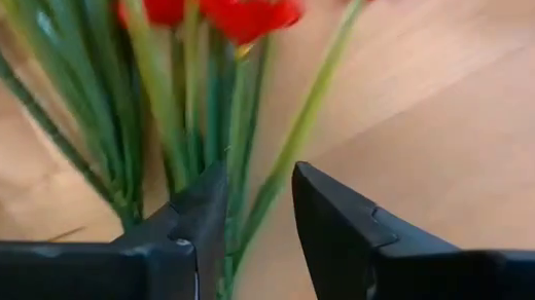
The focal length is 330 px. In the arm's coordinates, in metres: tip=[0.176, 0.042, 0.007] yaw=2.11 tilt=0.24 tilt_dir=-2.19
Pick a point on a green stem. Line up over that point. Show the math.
Green stem: pixel (304, 121)
Spot straight below the gripper: (250, 158)
Error right in the picture: about 0.020 m
Error up in the picture: about 0.015 m
Picture right, in the arm's axes = (cos(yaw), sin(yaw)) = (cos(2.11), sin(2.11)) = (-0.513, 0.858)
Picture up, in the arm's axes = (-sin(yaw), cos(yaw)) = (-0.858, -0.513)
Move = error right * picture right + error up * picture up = 0.020 * (-0.513, 0.858) + 0.015 * (-0.858, -0.513) = (-0.023, 0.009) m
Goal = tip + move = (0.176, 0.042) + (-0.023, 0.009) = (0.153, 0.051) m
Length of the move = sqrt((-0.023)^2 + 0.009^2) = 0.025 m
Lined up already (within 0.02 m)? 0.025 >= 0.02, so no
